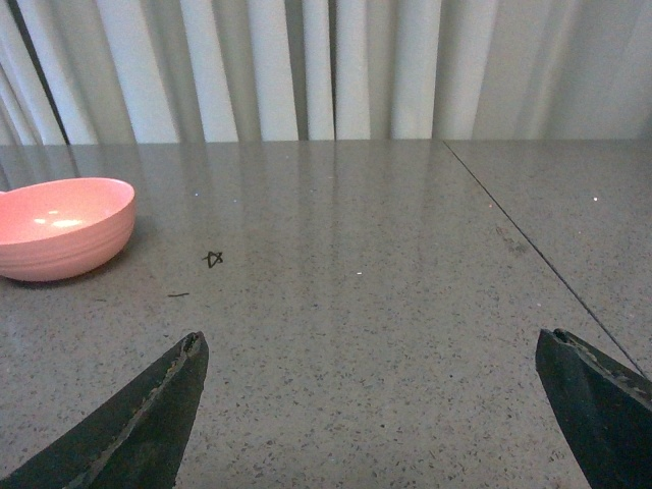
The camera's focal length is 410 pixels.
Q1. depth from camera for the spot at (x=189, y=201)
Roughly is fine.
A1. 49 centimetres.

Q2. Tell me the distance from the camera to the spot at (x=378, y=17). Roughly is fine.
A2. 63 centimetres.

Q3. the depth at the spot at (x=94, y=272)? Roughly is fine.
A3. 35 centimetres.

